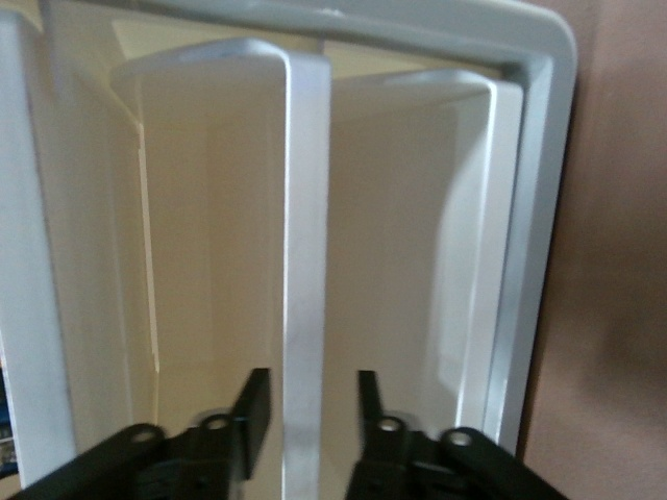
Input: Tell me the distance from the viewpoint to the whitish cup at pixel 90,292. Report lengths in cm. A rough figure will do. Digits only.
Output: Not in this picture
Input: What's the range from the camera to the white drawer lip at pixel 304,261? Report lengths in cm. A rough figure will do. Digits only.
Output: 11
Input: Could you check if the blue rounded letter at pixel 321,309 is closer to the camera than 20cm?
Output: Not in the image
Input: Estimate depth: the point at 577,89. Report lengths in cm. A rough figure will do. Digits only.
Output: 13
